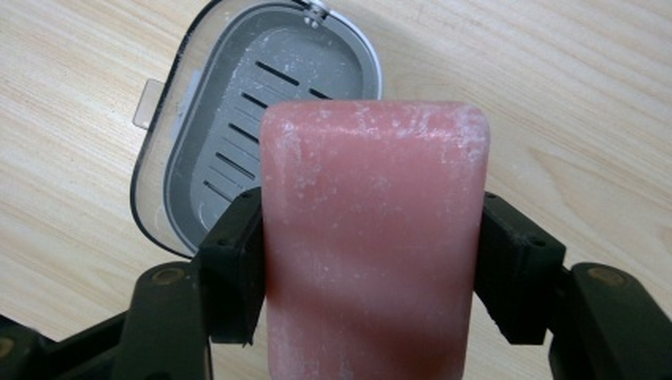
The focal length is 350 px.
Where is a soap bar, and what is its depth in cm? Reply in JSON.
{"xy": [374, 163], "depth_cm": 7.2}
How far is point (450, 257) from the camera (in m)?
0.075
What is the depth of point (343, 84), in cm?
15.3
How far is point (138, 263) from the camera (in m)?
0.221
